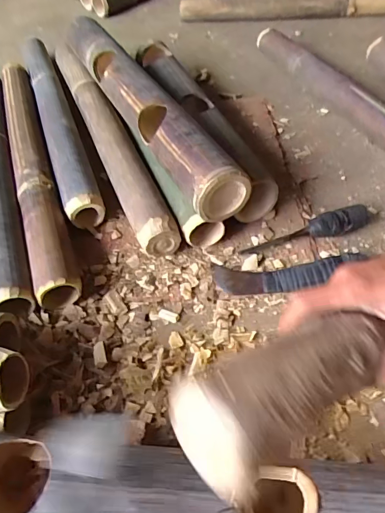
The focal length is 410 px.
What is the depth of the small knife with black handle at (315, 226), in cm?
60.2
